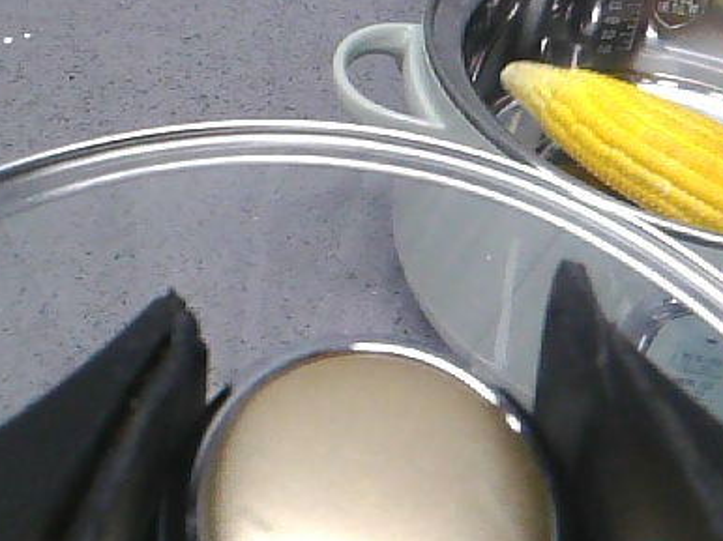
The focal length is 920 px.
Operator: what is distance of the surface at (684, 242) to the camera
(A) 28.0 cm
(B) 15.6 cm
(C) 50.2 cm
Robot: A
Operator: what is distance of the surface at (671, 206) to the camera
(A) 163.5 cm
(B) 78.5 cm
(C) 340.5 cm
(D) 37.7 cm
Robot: D
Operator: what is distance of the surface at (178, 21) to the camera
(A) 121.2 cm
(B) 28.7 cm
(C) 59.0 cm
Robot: C
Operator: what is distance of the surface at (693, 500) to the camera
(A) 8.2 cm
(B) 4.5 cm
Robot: A
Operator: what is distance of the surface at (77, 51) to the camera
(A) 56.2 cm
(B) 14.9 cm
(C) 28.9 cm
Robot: A
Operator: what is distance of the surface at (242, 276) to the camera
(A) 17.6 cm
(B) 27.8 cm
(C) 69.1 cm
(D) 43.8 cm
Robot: D
